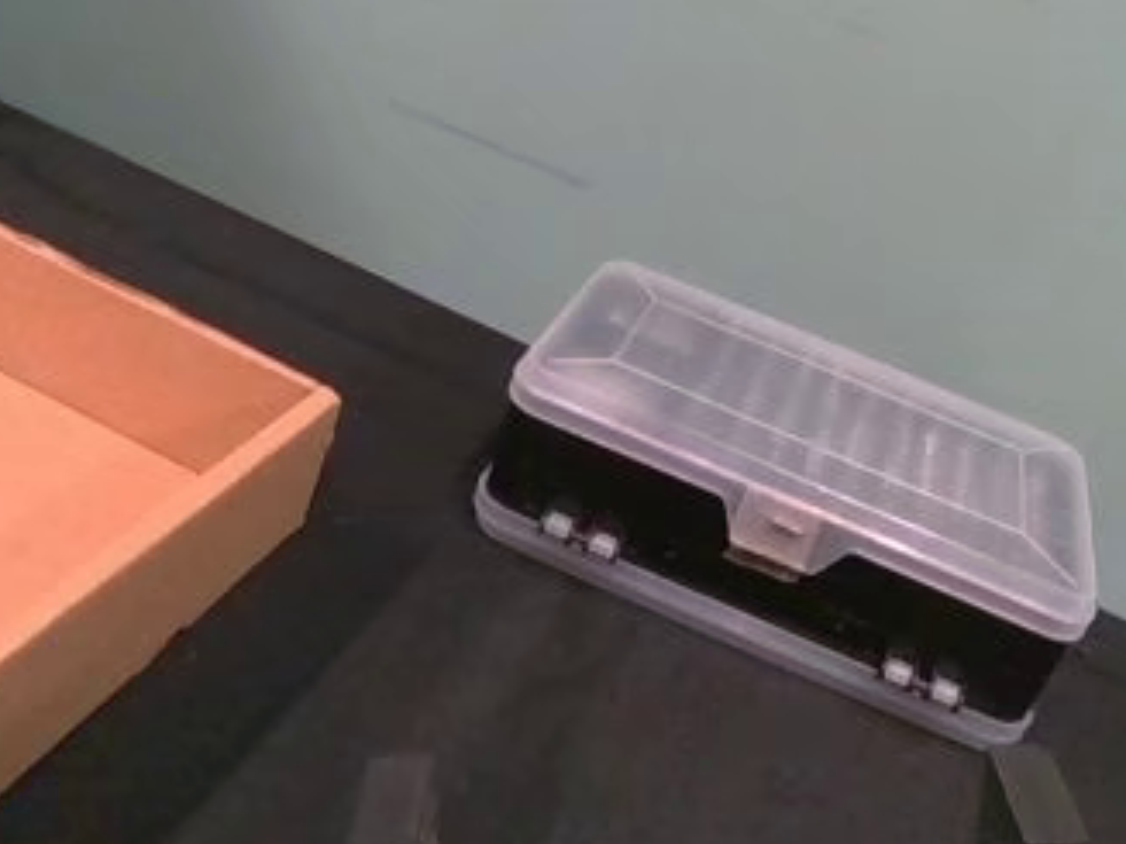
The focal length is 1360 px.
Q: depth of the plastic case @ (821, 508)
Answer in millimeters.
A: 327 mm
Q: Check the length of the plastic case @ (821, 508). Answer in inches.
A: 5.8 in
